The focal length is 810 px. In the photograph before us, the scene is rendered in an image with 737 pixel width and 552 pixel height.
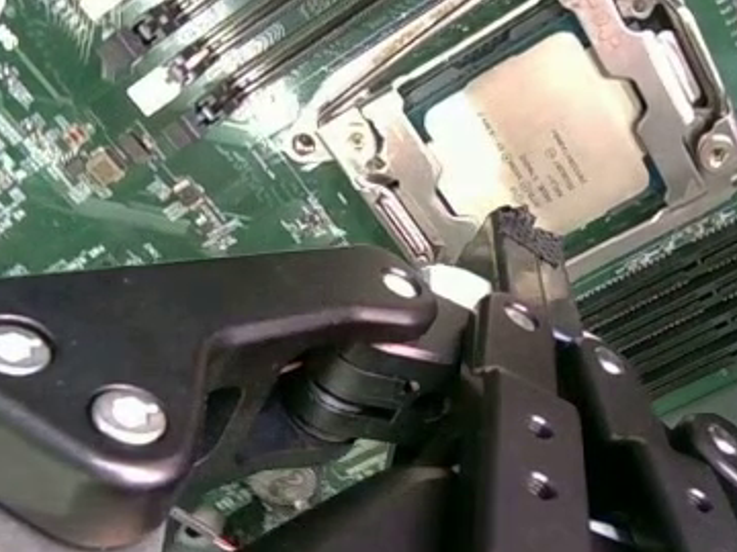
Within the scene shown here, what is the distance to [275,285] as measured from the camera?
10.3 cm

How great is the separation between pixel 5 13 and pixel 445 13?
0.320 ft

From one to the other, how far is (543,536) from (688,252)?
13.7 cm

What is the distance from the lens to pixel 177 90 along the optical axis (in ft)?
0.58

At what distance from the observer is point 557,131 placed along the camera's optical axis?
0.589ft

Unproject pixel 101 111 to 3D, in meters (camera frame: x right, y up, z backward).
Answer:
(-0.062, 0.038, -0.198)

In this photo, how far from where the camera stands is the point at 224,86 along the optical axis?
18.6cm

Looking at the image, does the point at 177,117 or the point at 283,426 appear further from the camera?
the point at 177,117

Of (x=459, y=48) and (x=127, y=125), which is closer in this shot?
(x=459, y=48)

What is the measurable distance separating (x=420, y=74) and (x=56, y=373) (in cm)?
12.4

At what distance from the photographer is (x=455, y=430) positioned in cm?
10.1

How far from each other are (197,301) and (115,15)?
0.326 ft

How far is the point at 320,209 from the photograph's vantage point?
0.20m

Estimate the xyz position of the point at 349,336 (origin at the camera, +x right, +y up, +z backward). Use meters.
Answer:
(-0.002, -0.008, -0.107)

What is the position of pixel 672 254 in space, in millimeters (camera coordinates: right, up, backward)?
(77, 5, -199)

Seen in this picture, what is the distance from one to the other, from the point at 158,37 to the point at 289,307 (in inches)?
3.77

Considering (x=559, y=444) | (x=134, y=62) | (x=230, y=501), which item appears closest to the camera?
(x=559, y=444)

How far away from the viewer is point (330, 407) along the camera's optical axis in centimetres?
11.5

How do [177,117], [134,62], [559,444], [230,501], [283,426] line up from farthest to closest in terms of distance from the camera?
[230,501]
[177,117]
[134,62]
[283,426]
[559,444]

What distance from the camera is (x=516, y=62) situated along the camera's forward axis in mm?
173

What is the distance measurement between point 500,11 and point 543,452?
11.4 centimetres

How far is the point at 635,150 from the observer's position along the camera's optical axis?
0.591 ft
